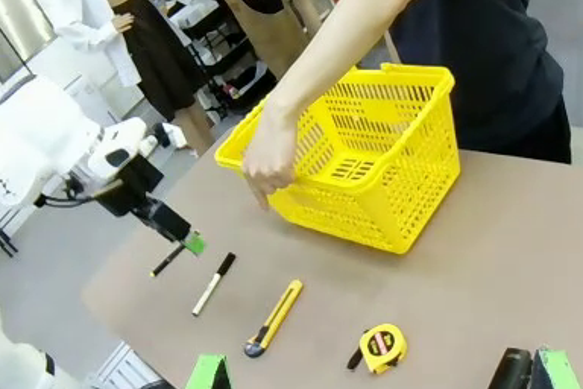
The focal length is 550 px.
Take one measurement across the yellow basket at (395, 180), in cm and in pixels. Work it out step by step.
True span ≈ 28.4 cm
Edges: (344, 237), (409, 67)
Apparent span = √((409 − 344)² + (237 − 67)²) = 182 px
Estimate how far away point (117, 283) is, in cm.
108.6
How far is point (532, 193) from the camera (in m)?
0.813
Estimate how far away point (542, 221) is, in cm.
76.9
